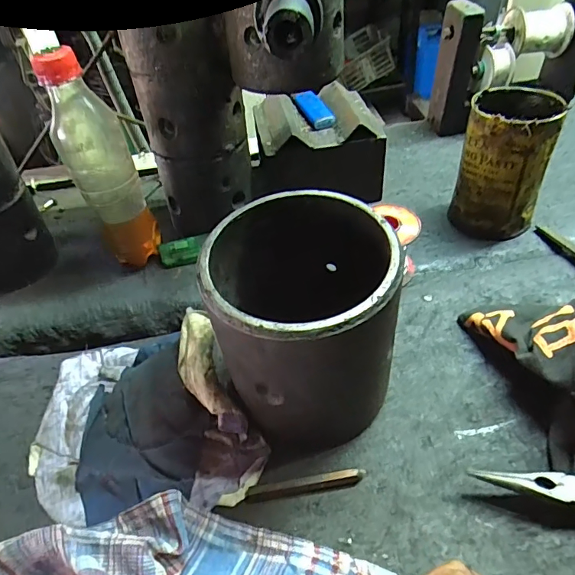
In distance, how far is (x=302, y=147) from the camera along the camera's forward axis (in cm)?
44.5

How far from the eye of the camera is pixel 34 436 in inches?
12.94

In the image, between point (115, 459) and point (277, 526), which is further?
point (115, 459)

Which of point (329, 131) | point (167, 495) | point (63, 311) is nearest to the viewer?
point (167, 495)

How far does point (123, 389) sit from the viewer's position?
330 mm

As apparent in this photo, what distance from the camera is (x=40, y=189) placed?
1.838ft

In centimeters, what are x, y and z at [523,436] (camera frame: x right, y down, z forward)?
(15.3, 9.6, 29.7)

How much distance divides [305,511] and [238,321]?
0.139 m

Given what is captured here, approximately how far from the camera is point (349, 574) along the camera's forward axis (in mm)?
249

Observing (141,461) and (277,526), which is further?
(141,461)

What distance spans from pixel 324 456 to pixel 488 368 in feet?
0.448

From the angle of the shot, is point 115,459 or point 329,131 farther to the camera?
point 329,131

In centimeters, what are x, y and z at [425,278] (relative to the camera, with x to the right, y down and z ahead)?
(12.3, -0.8, 40.8)

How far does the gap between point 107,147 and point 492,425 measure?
356 millimetres

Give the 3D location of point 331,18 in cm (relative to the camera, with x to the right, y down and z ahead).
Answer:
(3.1, -19.1, 32.7)

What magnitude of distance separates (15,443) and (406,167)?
0.471m

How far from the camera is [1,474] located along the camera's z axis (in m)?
0.312

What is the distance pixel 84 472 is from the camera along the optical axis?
0.301 metres

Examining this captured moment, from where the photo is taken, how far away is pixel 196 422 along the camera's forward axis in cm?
31.6

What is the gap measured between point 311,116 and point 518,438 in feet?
1.145

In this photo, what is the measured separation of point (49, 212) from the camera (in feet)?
1.752

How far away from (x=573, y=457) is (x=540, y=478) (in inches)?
1.27

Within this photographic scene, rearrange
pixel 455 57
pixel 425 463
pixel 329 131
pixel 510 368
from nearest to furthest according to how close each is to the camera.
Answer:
pixel 425 463
pixel 510 368
pixel 329 131
pixel 455 57
